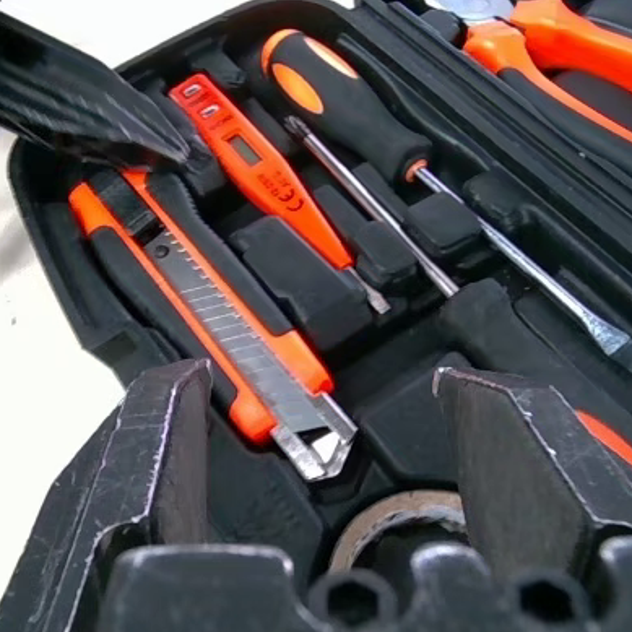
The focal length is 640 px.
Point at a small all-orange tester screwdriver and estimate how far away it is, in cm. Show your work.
Position in the image: (254, 164)
Edges: (266, 212), (301, 181)
Span in the image = √((301 - 266)² + (212 - 181)²) = 47 px
Actual span ≈ 1.6 cm
Depth = focal length × actual span / span in the image = 640 × 1.6 / 47 = 21.8 cm
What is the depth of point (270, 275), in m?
0.20
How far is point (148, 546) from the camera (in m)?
0.06
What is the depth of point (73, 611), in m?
0.06
